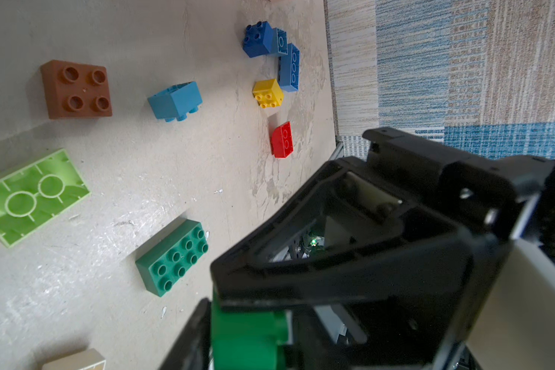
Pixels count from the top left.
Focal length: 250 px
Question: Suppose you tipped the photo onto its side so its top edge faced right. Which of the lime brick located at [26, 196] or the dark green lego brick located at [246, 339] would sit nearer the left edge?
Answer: the dark green lego brick

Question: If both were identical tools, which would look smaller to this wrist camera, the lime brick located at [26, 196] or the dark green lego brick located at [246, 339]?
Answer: the lime brick

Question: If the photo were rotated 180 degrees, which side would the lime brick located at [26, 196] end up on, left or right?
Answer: right

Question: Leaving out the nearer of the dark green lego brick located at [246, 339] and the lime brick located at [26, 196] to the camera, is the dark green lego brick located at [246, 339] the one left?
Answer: no

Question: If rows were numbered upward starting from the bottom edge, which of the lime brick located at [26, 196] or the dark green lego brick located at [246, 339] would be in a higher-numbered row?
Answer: the lime brick

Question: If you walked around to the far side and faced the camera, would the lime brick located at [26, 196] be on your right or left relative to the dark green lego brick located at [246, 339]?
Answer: right

